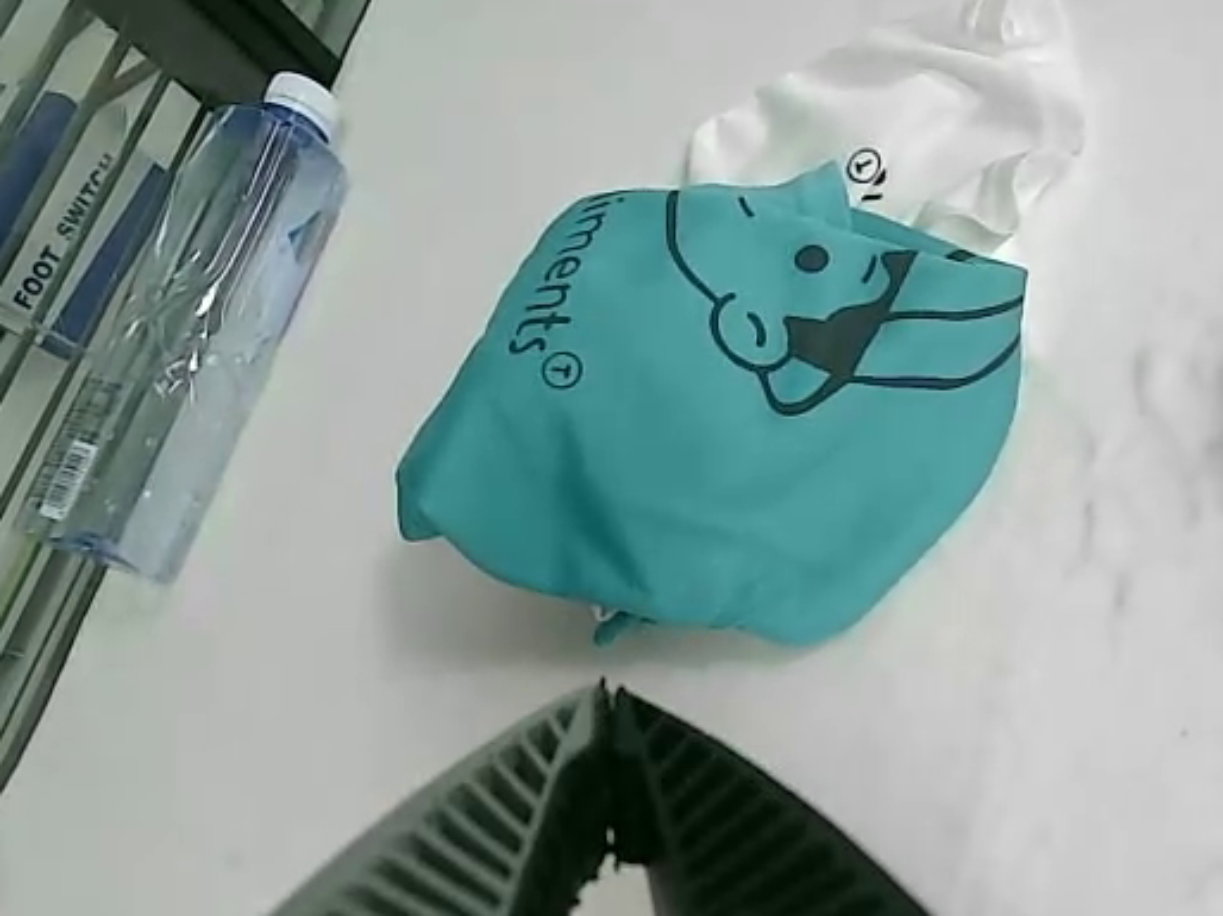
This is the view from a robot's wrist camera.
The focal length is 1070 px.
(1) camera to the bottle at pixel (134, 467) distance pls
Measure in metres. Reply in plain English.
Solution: The distance from the camera to the bottle at pixel (134, 467) is 0.446 m.
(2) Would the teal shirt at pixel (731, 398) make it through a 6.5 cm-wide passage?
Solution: no
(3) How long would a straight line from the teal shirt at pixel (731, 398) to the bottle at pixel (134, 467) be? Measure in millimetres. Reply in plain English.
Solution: The real-world distance between the teal shirt at pixel (731, 398) and the bottle at pixel (134, 467) is approximately 276 mm.
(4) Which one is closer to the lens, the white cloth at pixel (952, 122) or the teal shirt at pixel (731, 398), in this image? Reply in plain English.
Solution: For the white cloth at pixel (952, 122) versus the teal shirt at pixel (731, 398), closer to the camera is the teal shirt.
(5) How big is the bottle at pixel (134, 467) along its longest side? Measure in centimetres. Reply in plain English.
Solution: The longest side of the bottle at pixel (134, 467) is approximately 23.3 cm.
